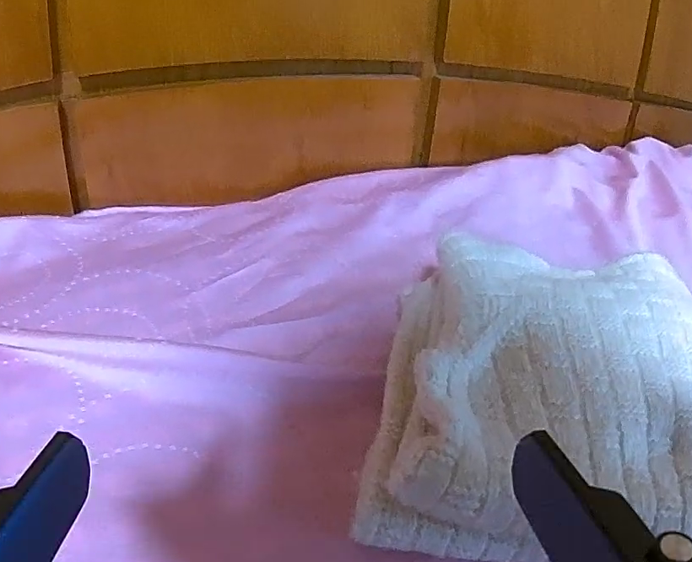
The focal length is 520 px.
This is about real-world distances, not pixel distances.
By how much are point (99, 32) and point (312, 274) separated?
0.301m

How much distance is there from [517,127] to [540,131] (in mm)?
44

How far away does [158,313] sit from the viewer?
34.8cm

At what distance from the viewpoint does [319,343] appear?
1.115 feet

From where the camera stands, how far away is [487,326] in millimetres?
273

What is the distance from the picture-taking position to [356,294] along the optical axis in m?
0.391

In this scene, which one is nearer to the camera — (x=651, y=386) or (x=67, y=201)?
(x=651, y=386)

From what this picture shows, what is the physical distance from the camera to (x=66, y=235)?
442 mm

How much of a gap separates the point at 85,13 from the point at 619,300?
490 millimetres

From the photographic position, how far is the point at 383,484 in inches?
8.59

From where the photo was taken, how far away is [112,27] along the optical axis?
405 mm

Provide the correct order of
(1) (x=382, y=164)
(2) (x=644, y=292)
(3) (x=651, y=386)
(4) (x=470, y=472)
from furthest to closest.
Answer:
(1) (x=382, y=164)
(2) (x=644, y=292)
(3) (x=651, y=386)
(4) (x=470, y=472)

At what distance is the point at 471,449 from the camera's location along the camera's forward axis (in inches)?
7.88

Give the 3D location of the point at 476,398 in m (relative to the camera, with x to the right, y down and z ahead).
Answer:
(0.062, 0.055, 0.235)

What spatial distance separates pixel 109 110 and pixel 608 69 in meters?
0.653

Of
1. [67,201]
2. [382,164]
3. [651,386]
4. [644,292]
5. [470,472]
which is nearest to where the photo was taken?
[470,472]

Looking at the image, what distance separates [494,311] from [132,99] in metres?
0.384

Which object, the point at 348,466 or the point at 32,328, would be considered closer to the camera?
the point at 348,466

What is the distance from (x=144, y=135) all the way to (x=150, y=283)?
182 mm

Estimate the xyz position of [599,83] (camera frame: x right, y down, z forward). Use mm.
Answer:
(369, -281, 648)

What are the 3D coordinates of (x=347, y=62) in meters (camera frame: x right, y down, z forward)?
(0.005, -0.229, 0.512)

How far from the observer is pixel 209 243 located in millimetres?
440

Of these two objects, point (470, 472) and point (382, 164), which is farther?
point (382, 164)
